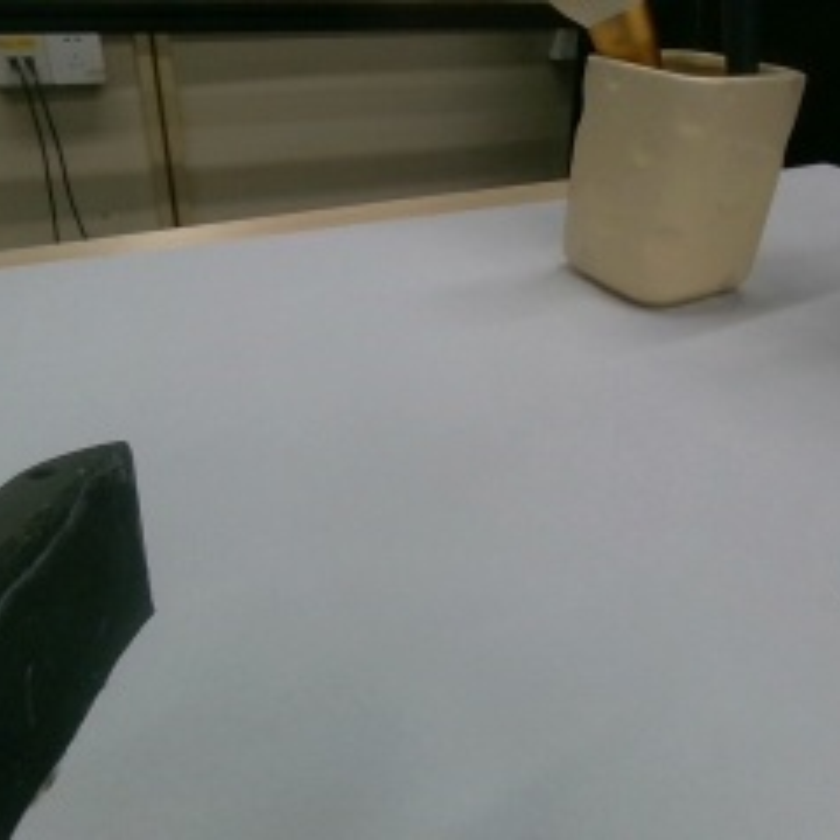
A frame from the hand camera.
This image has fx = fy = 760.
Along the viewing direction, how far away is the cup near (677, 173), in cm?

34.0

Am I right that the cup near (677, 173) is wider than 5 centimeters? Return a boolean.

True

